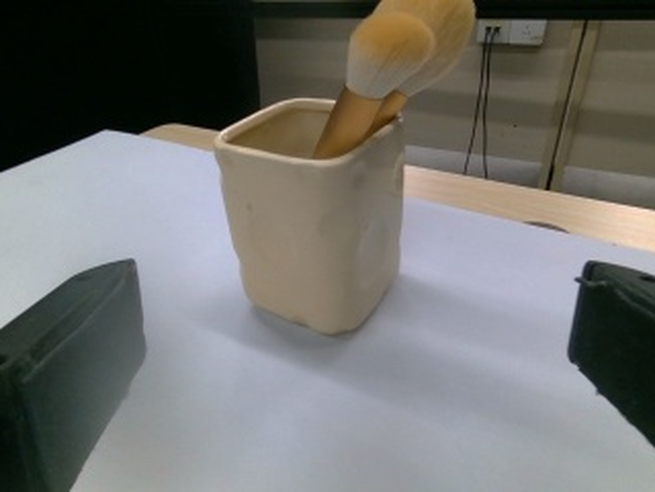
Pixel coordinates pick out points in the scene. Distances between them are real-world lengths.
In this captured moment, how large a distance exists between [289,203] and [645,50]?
130.1 cm

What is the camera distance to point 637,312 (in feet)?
0.242

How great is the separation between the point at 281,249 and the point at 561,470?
6.16 inches

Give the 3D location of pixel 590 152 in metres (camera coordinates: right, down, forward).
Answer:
(0.759, -0.269, 1.299)

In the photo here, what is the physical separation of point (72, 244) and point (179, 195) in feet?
0.331

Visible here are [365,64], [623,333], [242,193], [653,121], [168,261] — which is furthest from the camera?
[653,121]

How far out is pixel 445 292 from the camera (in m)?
0.280

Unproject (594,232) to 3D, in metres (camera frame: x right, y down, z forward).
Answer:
(0.213, -0.011, 0.360)

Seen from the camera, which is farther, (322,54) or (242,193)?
(322,54)

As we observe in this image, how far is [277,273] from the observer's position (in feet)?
0.787

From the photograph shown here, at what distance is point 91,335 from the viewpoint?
0.069 m

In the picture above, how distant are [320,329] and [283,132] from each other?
0.389ft

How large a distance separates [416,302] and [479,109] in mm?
1246

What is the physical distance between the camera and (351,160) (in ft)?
0.641

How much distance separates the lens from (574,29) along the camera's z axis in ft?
3.794

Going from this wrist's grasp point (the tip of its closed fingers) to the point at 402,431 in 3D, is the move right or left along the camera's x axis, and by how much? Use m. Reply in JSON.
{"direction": "right", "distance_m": 0.028}

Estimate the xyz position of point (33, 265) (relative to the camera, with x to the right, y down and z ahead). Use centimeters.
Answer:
(-22.5, 1.5, 33.3)

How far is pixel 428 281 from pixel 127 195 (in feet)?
0.974

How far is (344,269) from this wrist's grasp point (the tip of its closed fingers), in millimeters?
112

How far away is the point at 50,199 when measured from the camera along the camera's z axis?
0.427 metres

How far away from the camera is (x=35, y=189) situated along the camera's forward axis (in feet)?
1.467

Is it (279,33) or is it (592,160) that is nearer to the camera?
(592,160)

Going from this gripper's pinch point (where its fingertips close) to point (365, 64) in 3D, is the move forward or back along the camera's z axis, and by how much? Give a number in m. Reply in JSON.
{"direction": "forward", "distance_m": 0.061}

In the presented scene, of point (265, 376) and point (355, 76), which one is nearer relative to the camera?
point (355, 76)

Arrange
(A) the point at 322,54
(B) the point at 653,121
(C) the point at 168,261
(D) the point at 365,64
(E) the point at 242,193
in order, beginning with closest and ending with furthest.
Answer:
(D) the point at 365,64 → (E) the point at 242,193 → (C) the point at 168,261 → (B) the point at 653,121 → (A) the point at 322,54

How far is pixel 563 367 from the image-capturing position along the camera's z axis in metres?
0.227

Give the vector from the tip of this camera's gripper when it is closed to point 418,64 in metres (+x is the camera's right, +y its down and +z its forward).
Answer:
(0.031, -0.079, 0.066)
